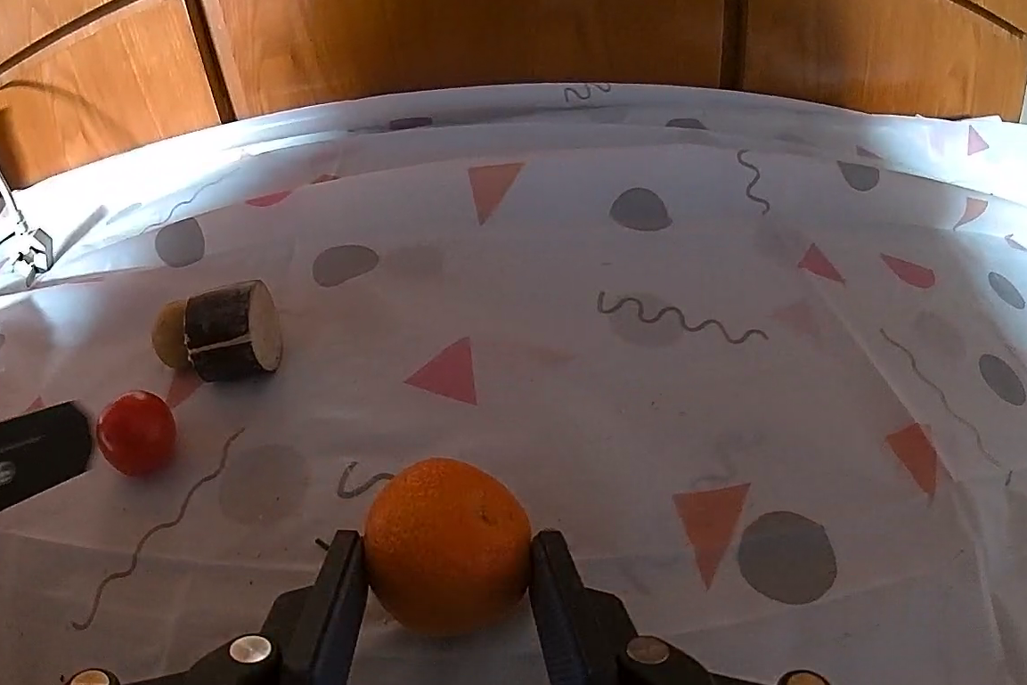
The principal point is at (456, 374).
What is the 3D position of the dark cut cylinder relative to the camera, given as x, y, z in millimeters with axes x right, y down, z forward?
(-75, -25, 176)
